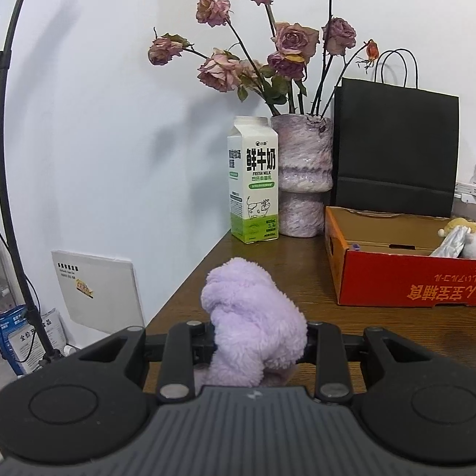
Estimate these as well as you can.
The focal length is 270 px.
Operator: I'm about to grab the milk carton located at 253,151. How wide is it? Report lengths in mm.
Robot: 91 millimetres.
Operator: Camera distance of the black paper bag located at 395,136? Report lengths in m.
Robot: 0.447 metres.
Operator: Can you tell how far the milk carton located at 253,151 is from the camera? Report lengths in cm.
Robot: 45.9 centimetres.
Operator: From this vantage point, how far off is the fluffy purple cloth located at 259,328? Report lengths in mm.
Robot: 95 millimetres.
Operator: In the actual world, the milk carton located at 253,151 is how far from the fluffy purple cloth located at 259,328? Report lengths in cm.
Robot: 41.1 centimetres.
